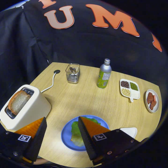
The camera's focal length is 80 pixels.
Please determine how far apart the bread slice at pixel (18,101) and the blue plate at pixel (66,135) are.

It comes to 0.240 m.

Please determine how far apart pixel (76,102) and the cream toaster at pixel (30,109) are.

It comes to 0.247 m.

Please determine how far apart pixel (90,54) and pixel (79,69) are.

It comes to 0.286 m.

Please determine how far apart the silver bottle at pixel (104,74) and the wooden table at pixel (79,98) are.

It comes to 0.199 m.

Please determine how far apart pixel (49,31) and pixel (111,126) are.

It comes to 1.023 m.

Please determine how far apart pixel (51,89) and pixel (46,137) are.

It comes to 0.336 m.

